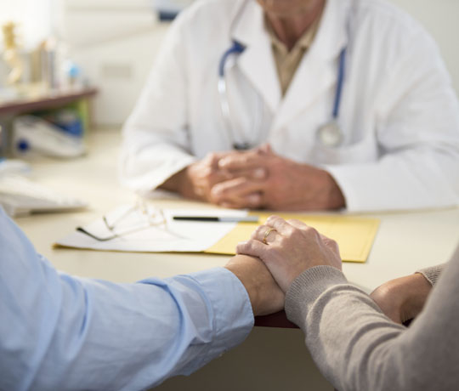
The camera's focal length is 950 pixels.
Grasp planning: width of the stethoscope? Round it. That'd be about 0.2 m.
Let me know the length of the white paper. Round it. close to 0.3 m
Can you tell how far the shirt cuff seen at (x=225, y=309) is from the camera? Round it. Roughly 1.2 m.
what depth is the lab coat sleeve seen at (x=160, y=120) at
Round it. Looks like 1.9 m.
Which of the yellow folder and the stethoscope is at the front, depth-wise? It's the yellow folder.
